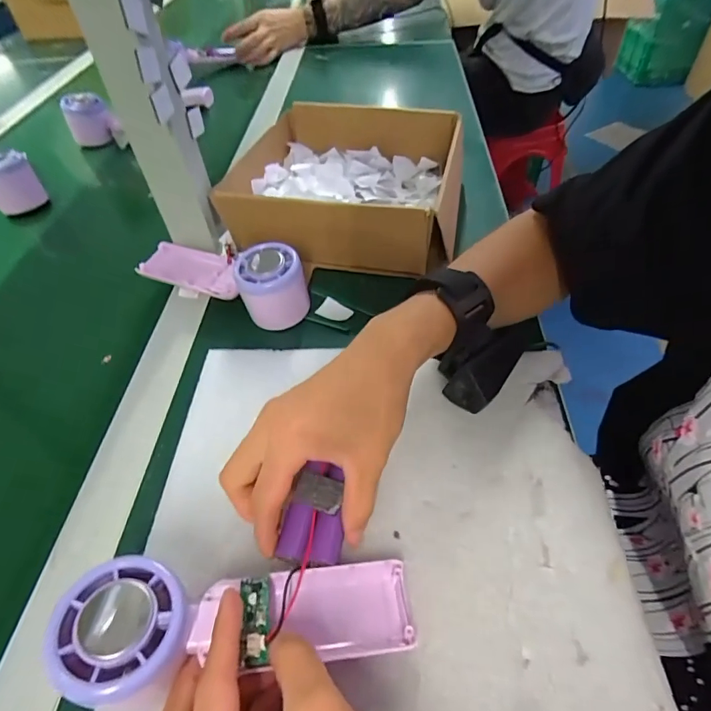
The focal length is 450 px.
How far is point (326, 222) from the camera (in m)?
0.444
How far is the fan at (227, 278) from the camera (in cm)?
40.1
